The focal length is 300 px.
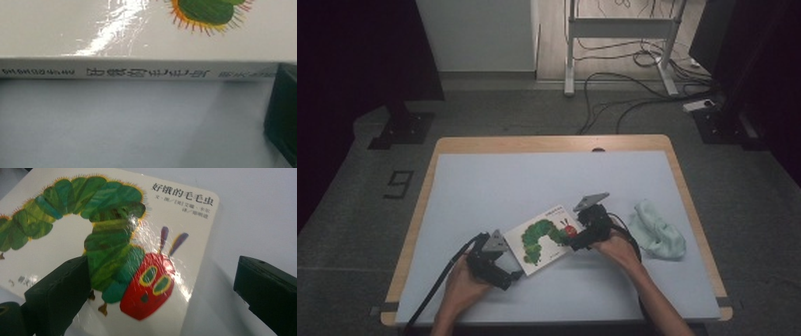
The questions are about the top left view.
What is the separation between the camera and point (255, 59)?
9.6cm

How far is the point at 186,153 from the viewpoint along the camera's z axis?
0.097m

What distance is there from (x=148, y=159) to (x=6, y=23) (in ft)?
0.204

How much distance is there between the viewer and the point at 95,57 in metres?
0.088

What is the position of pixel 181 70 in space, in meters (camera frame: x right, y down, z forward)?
(0.010, -0.004, 0.097)

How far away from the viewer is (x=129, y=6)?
0.314ft

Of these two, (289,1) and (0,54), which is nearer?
(0,54)

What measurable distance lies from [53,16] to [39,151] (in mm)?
43

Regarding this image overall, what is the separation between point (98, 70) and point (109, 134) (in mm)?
21

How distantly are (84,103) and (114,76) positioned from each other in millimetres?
14

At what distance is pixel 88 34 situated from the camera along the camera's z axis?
90 millimetres

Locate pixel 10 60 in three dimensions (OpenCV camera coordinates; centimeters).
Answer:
(-4.2, -0.7, 8.4)

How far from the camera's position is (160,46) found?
0.092m

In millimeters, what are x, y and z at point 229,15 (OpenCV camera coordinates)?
(26, -22, 101)

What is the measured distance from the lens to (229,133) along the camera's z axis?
0.102 meters

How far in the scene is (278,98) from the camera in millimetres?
87

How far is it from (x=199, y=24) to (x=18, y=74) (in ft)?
0.200

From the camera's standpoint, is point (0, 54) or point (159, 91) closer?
point (0, 54)

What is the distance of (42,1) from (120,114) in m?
0.045

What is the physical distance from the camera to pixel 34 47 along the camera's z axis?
0.280 ft
